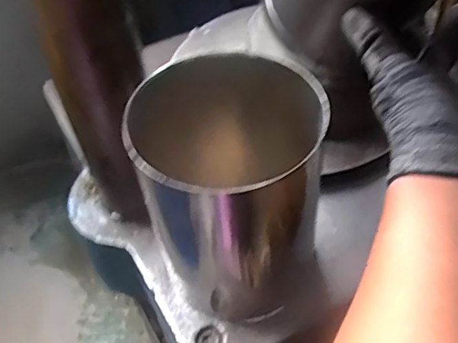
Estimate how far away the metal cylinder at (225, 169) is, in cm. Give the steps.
Endpoints: (229, 52), (231, 322)
Real size: about 19.6 cm
Size in the image = sqrt((231 - 229)^2 + (322 - 52)^2) = 270 px
Focal length: about 550 px
Distance = focal length * real size / size in the image = 550 * 19.6 / 270 = 39.9 cm
